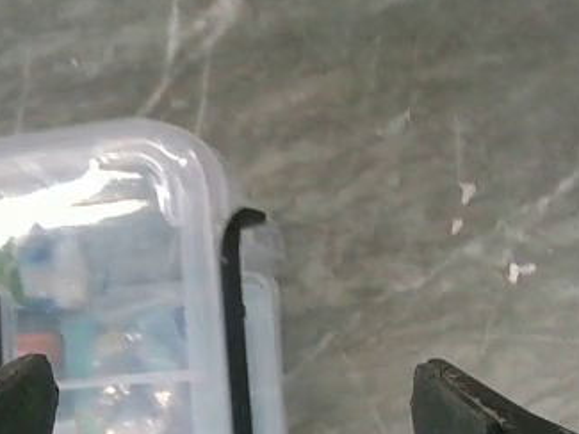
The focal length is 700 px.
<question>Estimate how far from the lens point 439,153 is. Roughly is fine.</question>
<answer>In camera coordinates, point 439,153 has a depth of 321 millimeters.</answer>
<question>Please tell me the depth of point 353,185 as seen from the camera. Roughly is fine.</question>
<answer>From the lens, point 353,185 is about 326 millimeters away.</answer>
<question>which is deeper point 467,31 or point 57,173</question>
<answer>From the camera's viewpoint, the farther of point 467,31 and point 57,173 is point 467,31.</answer>
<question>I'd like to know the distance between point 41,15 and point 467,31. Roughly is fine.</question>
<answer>The real-world distance between point 41,15 and point 467,31 is approximately 213 millimeters.</answer>
